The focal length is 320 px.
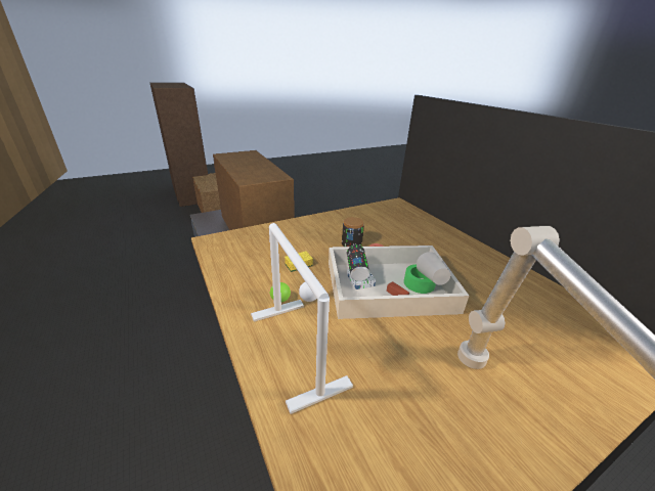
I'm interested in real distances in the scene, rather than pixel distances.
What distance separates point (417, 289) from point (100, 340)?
6.348ft

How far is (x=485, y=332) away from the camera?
0.78m

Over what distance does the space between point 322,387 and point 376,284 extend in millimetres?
475

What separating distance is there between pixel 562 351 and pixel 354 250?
0.67 metres

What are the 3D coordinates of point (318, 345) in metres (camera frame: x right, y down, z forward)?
(-0.018, 0.204, 0.647)

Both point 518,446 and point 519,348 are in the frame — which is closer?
point 518,446

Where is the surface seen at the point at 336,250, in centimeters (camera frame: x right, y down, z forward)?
(3.2, 1.7, 117.9)

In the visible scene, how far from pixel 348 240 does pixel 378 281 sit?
0.24 m

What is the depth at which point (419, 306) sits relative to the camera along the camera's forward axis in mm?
970

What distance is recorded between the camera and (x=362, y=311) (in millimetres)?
960

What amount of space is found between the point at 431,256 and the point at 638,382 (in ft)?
1.97

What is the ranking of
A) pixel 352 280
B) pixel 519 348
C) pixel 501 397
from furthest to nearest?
pixel 352 280
pixel 519 348
pixel 501 397

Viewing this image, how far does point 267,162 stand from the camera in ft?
7.43

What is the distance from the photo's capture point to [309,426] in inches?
26.91

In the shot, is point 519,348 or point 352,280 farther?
point 352,280

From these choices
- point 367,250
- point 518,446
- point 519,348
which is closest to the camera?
point 518,446

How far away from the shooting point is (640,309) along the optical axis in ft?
3.16

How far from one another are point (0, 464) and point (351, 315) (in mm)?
1663

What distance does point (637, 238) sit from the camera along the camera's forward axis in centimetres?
93.5

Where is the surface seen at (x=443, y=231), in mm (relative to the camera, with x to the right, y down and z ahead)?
(546, -65, 1489)

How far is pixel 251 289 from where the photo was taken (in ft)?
3.52

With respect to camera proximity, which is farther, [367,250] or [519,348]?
[367,250]

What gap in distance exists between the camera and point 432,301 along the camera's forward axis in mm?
964
